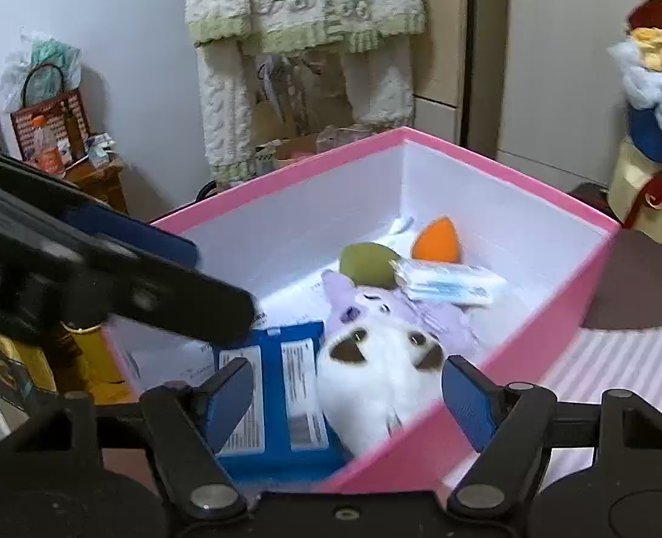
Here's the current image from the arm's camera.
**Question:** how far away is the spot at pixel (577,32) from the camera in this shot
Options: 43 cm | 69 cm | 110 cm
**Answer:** 69 cm

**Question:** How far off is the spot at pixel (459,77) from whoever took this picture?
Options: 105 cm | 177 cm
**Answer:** 105 cm

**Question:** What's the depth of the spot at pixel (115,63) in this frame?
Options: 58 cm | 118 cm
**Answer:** 118 cm

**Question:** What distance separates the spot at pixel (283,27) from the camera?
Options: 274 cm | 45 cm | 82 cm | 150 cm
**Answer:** 82 cm

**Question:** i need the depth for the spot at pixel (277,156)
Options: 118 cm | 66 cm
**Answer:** 118 cm

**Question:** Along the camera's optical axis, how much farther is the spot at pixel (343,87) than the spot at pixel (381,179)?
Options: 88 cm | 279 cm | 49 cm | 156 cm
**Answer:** 88 cm

